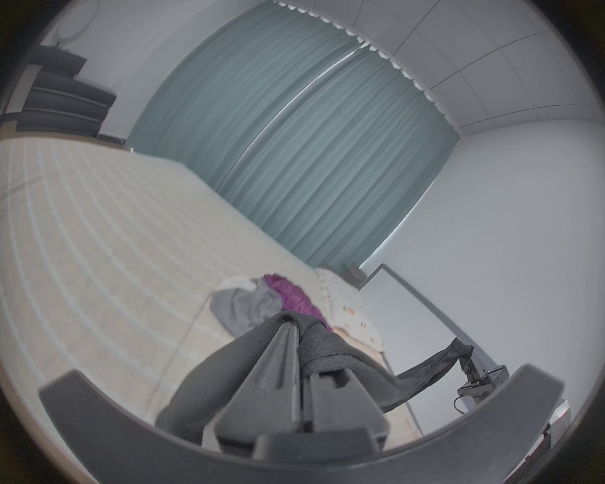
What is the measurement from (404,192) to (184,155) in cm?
242.1

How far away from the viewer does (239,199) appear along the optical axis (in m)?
1.539

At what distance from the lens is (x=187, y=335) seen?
0.276 m

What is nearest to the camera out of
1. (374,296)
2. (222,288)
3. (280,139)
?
(222,288)

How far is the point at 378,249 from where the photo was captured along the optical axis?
1680mm

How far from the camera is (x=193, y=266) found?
460 mm

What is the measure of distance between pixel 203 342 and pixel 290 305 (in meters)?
0.275

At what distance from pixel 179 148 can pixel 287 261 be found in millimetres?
1699

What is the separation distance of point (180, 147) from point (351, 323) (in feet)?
7.296

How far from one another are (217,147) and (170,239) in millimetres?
1380

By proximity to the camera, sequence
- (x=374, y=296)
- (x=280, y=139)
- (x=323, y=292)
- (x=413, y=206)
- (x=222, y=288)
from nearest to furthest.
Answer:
1. (x=222, y=288)
2. (x=323, y=292)
3. (x=374, y=296)
4. (x=280, y=139)
5. (x=413, y=206)

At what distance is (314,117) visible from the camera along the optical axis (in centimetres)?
135.2

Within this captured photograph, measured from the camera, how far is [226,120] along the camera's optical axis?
1.321 m

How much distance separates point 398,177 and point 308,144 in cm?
101.6

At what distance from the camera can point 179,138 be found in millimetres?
1327

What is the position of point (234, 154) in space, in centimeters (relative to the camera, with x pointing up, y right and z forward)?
(85.5, -66.6, 142.0)

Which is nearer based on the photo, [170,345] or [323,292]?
[170,345]

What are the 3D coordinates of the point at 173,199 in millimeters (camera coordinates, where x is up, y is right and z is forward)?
(207, -624, 652)

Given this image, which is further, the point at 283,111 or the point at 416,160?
the point at 416,160

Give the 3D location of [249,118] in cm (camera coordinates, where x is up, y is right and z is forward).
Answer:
(120.9, -51.8, 133.1)

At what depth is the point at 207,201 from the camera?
37.97 inches

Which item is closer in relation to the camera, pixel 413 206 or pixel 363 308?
pixel 363 308

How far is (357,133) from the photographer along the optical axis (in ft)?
4.597
